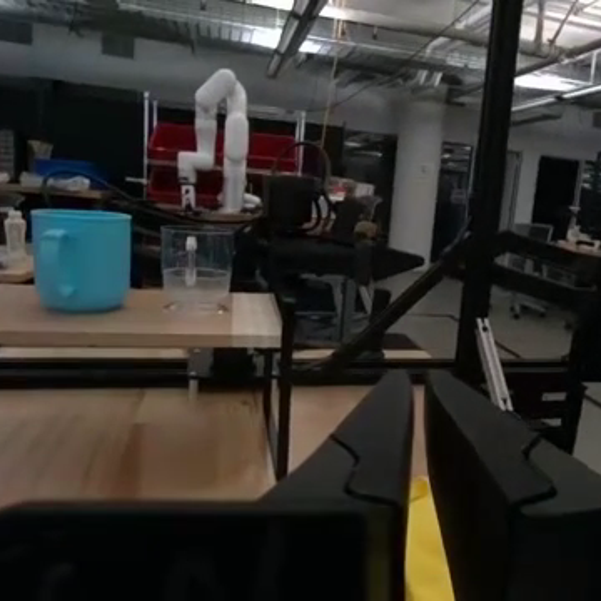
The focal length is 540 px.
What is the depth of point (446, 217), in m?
4.849
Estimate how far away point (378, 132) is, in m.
4.752
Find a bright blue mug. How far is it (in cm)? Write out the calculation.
Location: (82, 239)
Edge pixels: (81, 211), (81, 311)
Span in pixels = 311 - 211 = 100 px
Actual span ≈ 9.2 cm
Depth = focal length × actual span / span in pixels = 540 × 9.2 / 100 = 49.7 cm
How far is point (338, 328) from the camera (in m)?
2.863
